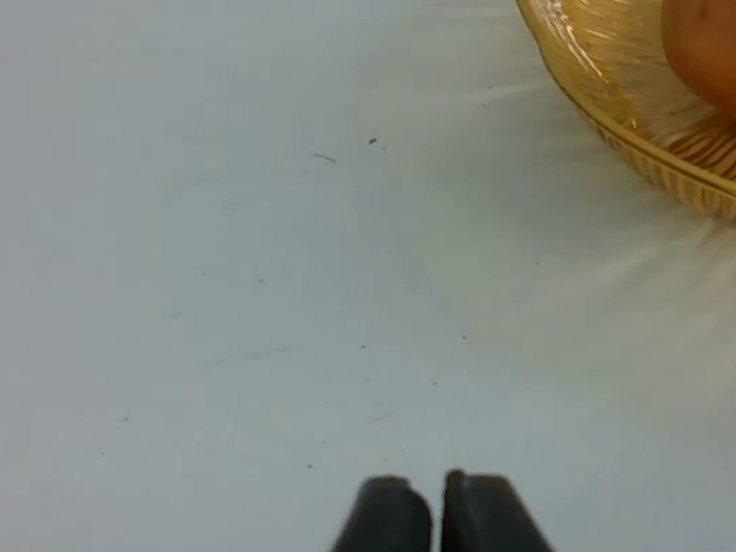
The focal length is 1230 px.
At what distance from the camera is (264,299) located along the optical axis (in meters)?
0.315

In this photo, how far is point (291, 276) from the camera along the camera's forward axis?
1.050 feet

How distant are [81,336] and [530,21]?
14.2 centimetres

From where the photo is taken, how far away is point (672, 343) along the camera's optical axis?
29.4 centimetres

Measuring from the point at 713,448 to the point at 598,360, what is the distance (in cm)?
3.5

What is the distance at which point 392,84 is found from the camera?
377 millimetres

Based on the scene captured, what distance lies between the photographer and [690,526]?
0.847ft

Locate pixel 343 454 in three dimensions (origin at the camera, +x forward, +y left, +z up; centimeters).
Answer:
(27.8, 0.5, -4.0)

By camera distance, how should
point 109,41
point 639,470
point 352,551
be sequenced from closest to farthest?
point 352,551 → point 639,470 → point 109,41

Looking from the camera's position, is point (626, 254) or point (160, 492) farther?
point (626, 254)

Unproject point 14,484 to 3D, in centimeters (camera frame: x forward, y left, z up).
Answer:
(28.1, 7.9, -4.7)

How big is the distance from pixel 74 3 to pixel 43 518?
0.210 m

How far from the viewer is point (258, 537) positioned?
265 mm

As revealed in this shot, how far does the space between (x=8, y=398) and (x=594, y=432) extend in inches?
5.46

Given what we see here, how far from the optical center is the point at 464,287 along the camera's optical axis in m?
0.313

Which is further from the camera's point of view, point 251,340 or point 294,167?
point 294,167

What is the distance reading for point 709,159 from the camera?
328mm

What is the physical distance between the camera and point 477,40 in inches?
15.35

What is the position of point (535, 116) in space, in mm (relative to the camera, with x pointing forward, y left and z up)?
(359, -49, 47)

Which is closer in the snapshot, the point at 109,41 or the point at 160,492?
the point at 160,492

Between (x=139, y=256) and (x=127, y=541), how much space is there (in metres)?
0.089

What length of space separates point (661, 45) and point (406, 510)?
245 millimetres

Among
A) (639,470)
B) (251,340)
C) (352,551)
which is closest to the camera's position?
(352,551)
